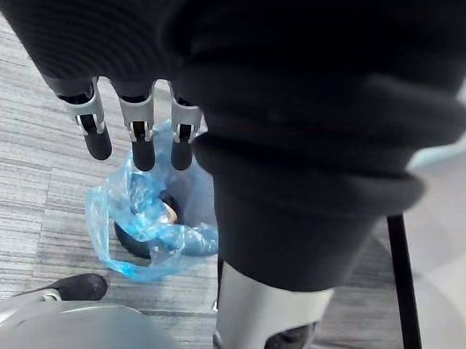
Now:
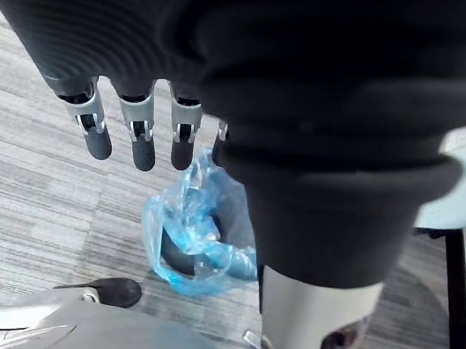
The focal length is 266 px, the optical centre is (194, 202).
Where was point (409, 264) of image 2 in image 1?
hidden
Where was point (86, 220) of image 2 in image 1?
[36, 221]
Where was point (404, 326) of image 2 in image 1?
[355, 272]
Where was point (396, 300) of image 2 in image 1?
hidden
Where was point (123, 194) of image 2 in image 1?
[73, 189]
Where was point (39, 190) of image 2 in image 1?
out of view
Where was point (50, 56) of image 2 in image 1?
on the gripper
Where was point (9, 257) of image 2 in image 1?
out of view
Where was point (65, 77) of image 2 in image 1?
on the gripper
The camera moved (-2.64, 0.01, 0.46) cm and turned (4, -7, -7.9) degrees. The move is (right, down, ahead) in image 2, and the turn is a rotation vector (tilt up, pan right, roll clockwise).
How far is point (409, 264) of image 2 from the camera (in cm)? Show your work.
Same point in image 1: hidden, so can't triangulate
Depth by eye ≈ 81.5 cm
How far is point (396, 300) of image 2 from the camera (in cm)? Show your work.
Same point in image 1: hidden, so can't triangulate
Depth by eye ≈ 76.3 cm
